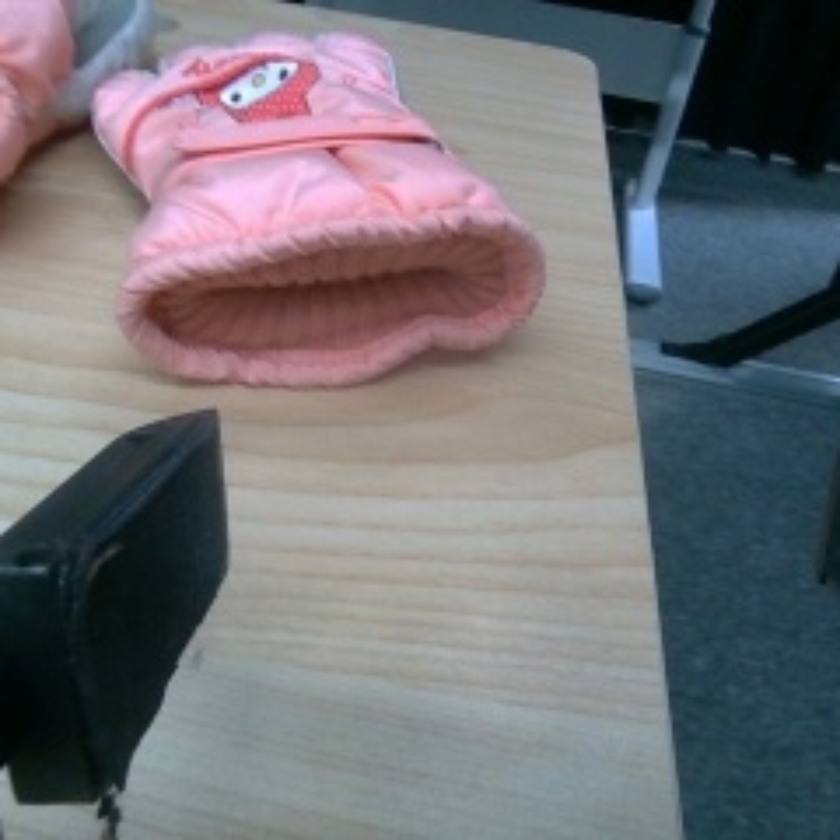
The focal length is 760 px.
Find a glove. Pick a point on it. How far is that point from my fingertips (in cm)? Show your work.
Where the fingertips would meet: pixel (506, 463), depth ≈ 11.2 cm
Glove: pixel (330, 253), depth ≈ 16.5 cm
Forward = object depth - fingertip depth = 16.5 - 11.2 = 5.3 cm
Right of the fingertips ≈ -3.4 cm
Down from the fingertips ≈ -4.2 cm
Total distance = √(forward² + right² + down²) = √(5.3² + (-3.4)² + (-4.2)²) = 7.6 cm
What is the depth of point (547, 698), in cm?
13.7
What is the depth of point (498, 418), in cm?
19.4
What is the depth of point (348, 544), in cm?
15.8
